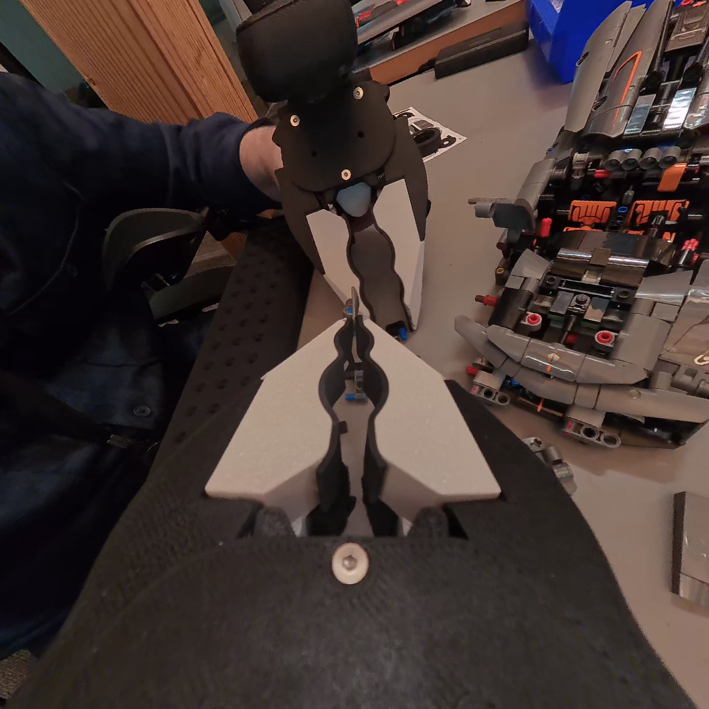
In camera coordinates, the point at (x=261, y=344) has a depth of 263 millimetres.
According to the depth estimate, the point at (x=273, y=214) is 387 millimetres from the camera.
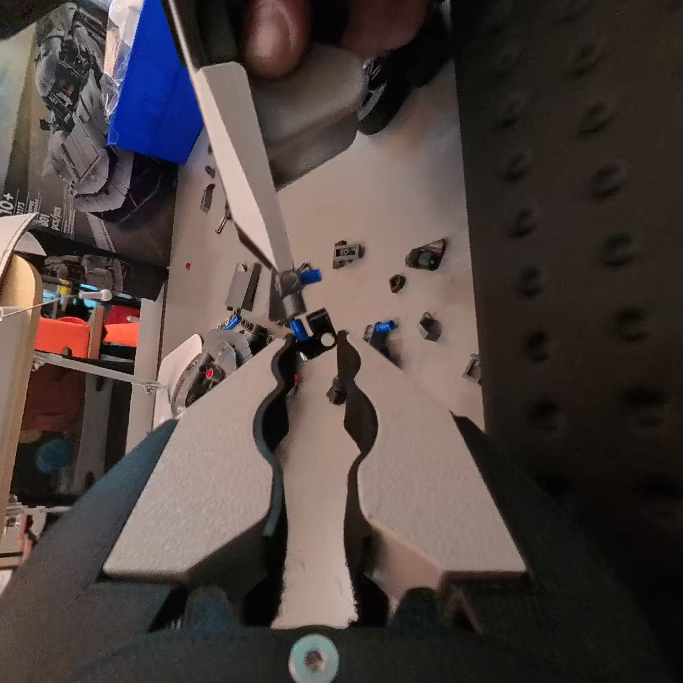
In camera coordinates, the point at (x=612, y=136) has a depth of 126 millimetres.
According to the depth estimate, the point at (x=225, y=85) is 132 millimetres from the camera.
